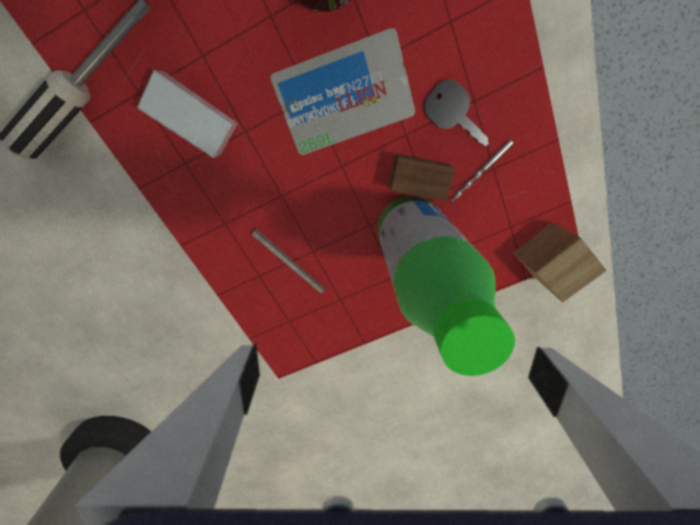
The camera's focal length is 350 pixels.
the key located at column 452, row 108 or the bottle located at column 444, row 287 nearer to camera
=> The bottle
i need the depth for the block located at column 420, row 177
=> Around 240 millimeters
dist the card located at column 345, row 92 to the key located at column 452, row 108?
=> Around 74 millimeters
Give the 3D distance separating the bottle located at column 444, row 287 and the spot at pixel column 6, row 112.
=> Around 308 millimeters
Which is closest to the camera between the spot at pixel column 444, row 430 and the spot at pixel column 6, row 112?
=> The spot at pixel column 6, row 112
